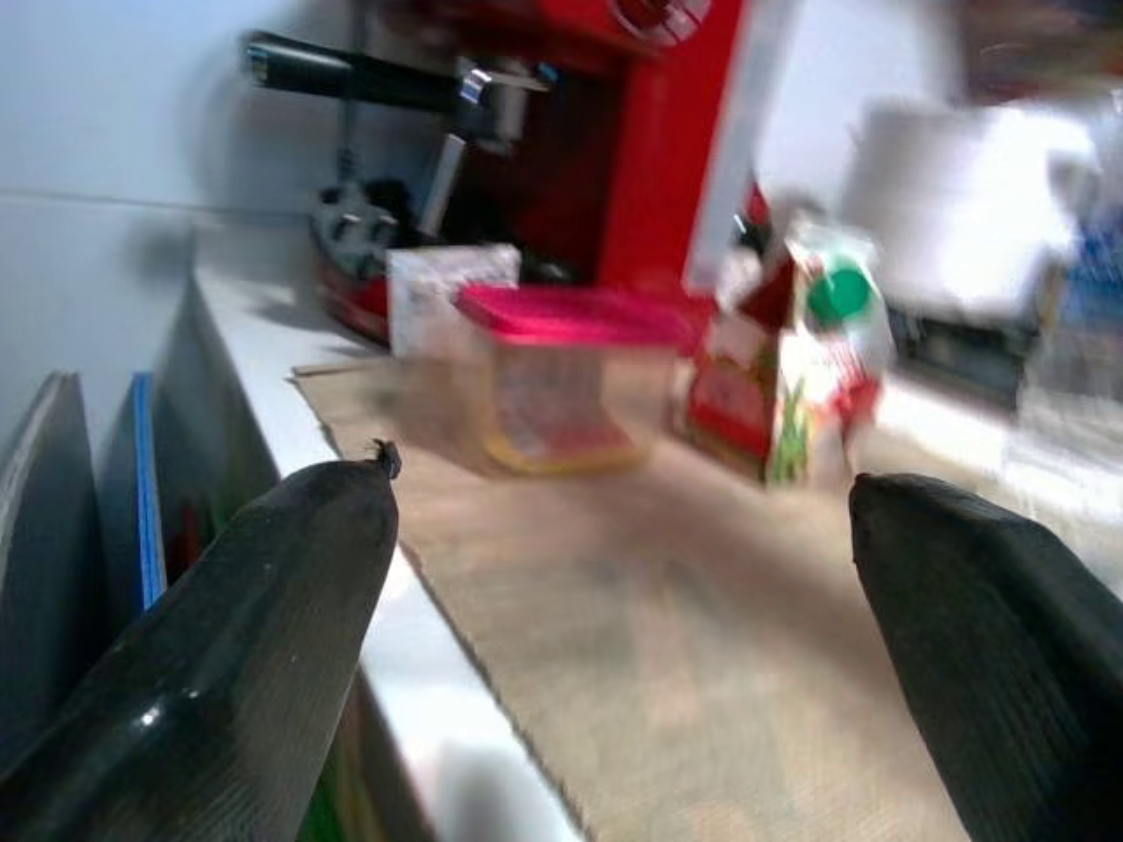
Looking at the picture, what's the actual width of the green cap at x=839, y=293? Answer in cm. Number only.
2.1
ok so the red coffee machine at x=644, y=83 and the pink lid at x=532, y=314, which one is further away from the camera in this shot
red coffee machine
